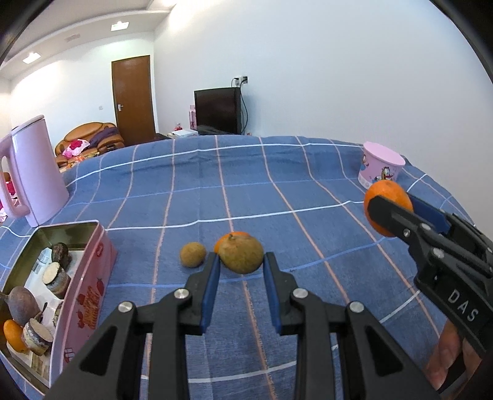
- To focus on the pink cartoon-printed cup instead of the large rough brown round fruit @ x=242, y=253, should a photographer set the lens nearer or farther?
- Farther
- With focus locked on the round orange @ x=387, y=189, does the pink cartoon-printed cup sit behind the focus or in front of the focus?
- Behind the focus
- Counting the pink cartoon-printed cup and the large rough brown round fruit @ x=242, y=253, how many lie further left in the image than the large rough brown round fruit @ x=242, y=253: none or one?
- None
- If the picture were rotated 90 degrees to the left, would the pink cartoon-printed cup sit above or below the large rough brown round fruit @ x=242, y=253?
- Above
